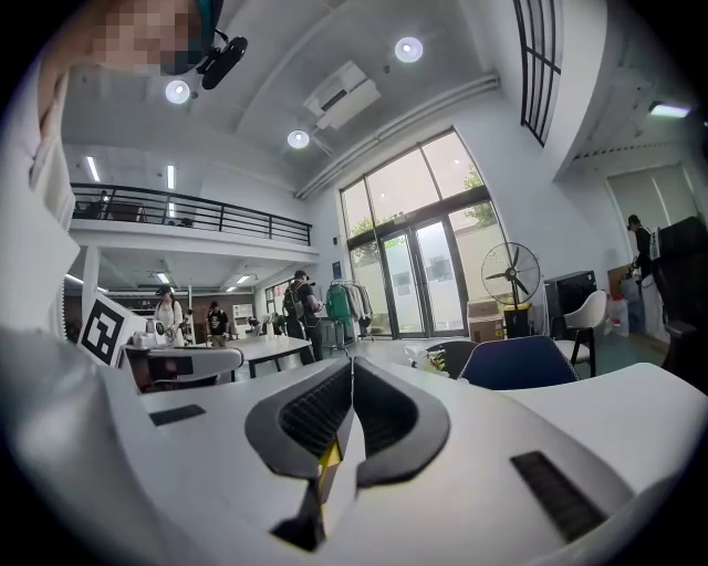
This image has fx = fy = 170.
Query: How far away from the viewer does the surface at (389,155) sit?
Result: Approximately 369 cm.
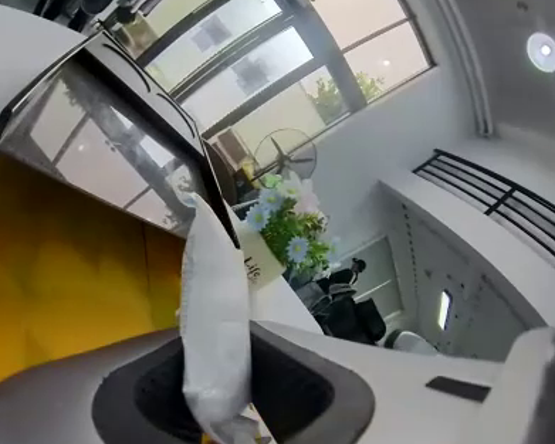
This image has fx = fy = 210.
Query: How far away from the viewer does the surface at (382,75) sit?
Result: Approximately 305 cm.
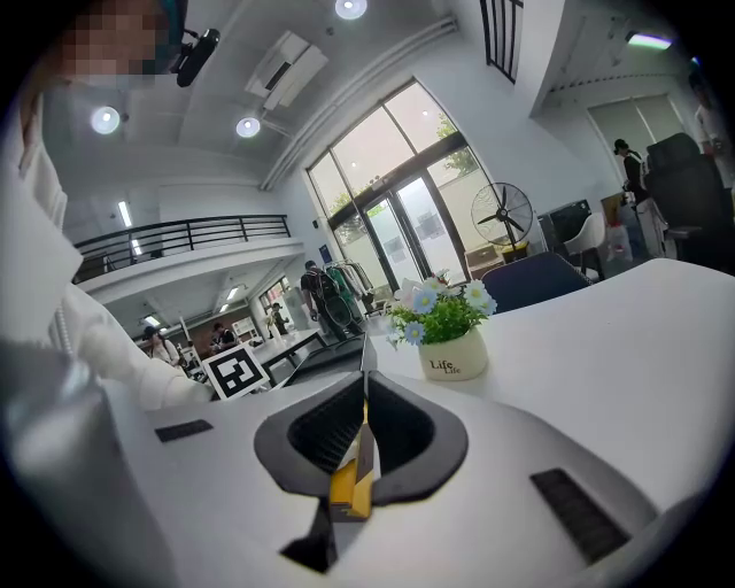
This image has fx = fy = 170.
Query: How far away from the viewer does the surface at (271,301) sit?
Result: Approximately 631 cm.
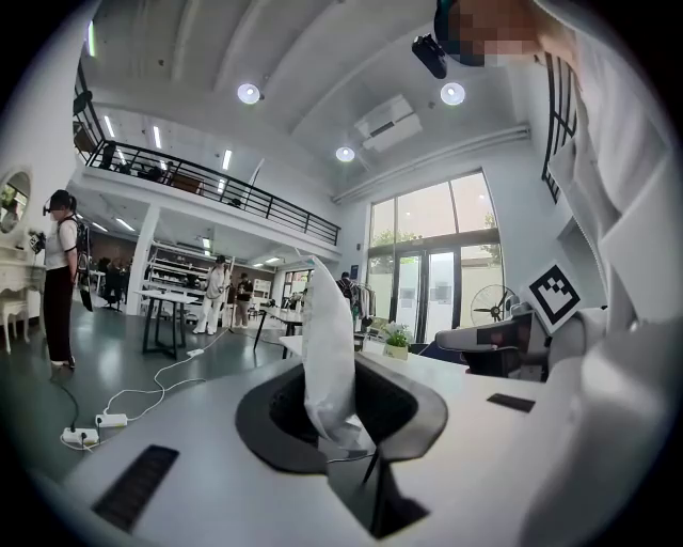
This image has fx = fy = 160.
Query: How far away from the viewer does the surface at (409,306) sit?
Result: Approximately 373 cm.
